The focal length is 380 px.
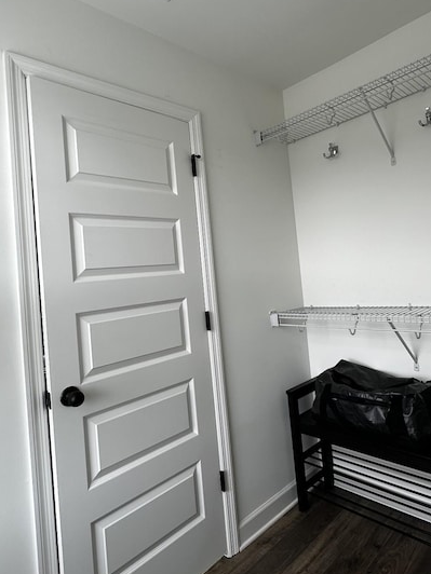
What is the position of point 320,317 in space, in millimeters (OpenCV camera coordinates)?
(629, 172, 2213)

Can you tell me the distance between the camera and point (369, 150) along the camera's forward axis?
2.02 meters

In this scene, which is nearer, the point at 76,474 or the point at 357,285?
the point at 76,474

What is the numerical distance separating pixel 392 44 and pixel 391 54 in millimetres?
51

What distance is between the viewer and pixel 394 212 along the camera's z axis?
1.95 metres

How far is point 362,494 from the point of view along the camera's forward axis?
2251 mm

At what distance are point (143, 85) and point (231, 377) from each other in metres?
1.52

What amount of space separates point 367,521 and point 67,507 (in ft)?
5.10

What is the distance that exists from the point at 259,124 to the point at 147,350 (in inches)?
59.9

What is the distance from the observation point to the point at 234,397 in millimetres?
2029

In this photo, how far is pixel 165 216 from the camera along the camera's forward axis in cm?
176

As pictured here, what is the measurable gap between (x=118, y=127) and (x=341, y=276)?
149cm

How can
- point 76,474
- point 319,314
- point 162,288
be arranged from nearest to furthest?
point 76,474
point 162,288
point 319,314

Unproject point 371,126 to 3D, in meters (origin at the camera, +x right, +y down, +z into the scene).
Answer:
(0.88, -0.91, 1.99)

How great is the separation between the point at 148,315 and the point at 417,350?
139 centimetres

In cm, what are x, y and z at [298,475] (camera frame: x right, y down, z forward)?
(48, 106, 221)

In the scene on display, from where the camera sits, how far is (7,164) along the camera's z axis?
4.41 feet

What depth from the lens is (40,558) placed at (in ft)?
4.57

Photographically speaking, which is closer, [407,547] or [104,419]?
[104,419]

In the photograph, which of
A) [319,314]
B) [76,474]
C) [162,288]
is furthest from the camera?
[319,314]

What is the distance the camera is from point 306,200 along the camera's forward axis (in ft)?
7.78

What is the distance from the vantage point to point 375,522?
6.74 feet

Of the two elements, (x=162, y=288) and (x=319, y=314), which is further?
(x=319, y=314)
